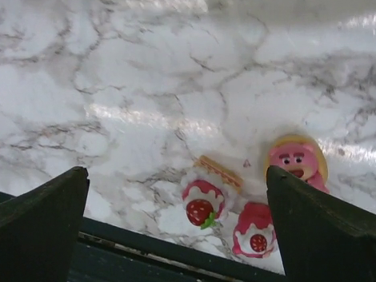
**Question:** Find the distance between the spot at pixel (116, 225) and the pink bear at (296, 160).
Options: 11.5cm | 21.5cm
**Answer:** 21.5cm

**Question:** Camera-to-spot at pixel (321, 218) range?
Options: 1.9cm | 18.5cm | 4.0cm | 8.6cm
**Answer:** 8.6cm

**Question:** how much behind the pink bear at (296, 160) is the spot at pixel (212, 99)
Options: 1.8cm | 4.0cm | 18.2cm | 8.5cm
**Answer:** 4.0cm

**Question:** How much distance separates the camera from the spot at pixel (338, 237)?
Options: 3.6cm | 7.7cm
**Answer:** 7.7cm

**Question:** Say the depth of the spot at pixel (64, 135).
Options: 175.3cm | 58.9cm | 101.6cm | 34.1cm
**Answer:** 34.1cm

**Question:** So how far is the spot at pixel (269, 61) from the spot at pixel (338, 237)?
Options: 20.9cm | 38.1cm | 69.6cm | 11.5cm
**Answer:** 20.9cm

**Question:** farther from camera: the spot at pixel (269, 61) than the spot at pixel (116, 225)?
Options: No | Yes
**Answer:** No

